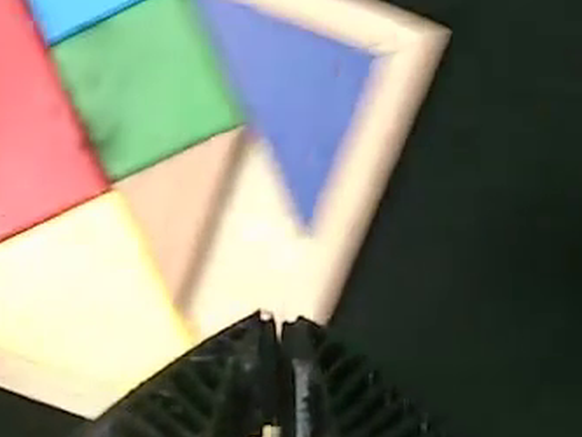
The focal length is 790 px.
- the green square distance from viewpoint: 0.195 m
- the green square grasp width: 0.037 m
